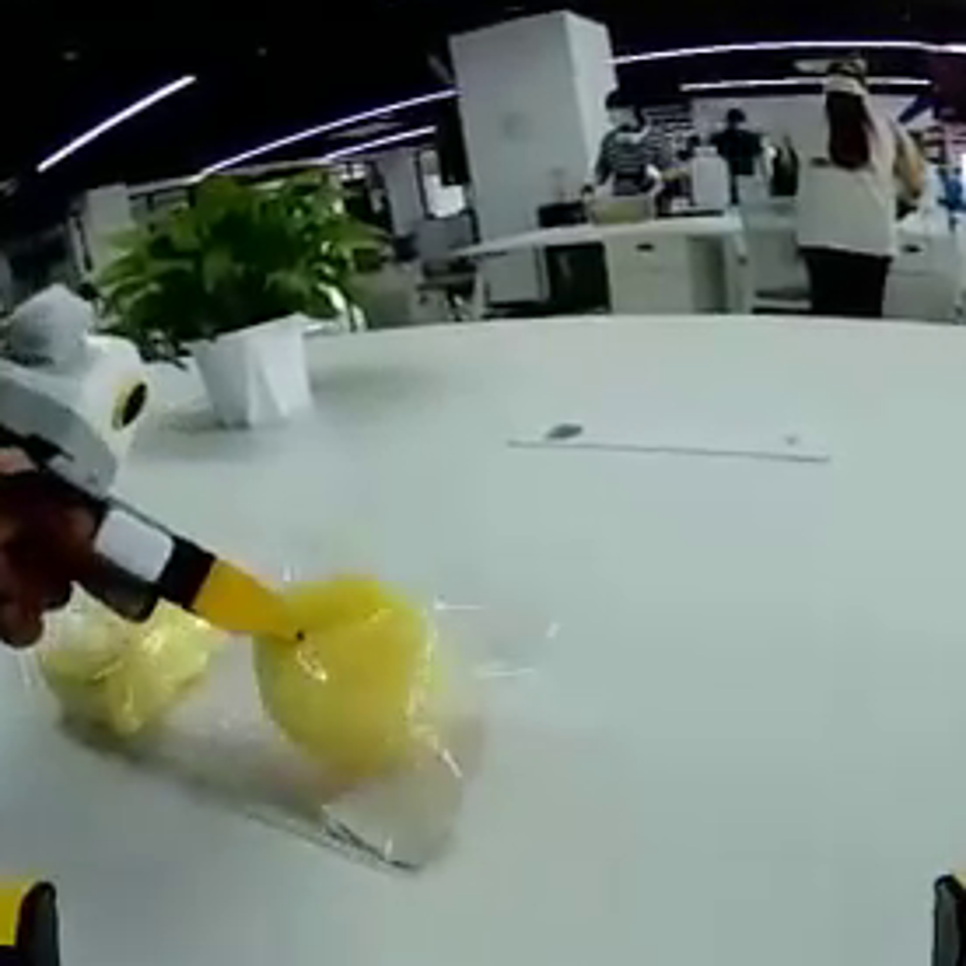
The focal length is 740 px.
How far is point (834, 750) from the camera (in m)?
0.281
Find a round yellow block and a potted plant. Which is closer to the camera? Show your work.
Round yellow block: at (344, 687), depth: about 29.6 cm
Potted plant: at (222, 281), depth: about 78.3 cm
Comparison: 29.6 < 78.3
Closer to the camera: round yellow block
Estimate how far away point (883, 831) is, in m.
0.239
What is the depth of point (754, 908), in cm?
22.5
